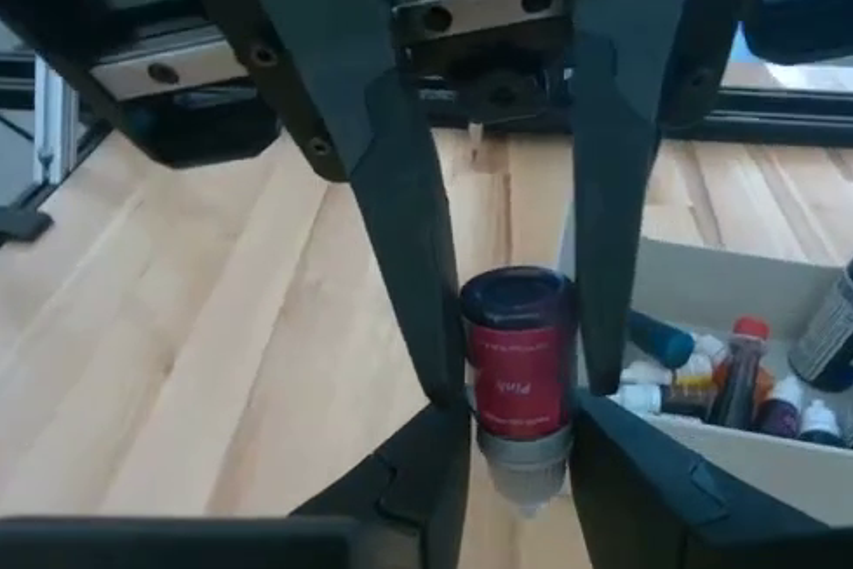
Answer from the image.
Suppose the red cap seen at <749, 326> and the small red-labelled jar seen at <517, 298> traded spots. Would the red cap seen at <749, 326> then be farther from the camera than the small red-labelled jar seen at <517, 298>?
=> No
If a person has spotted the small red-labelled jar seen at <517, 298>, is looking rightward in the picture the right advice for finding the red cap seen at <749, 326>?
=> Yes
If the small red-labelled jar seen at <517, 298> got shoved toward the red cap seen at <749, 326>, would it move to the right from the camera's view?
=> Yes
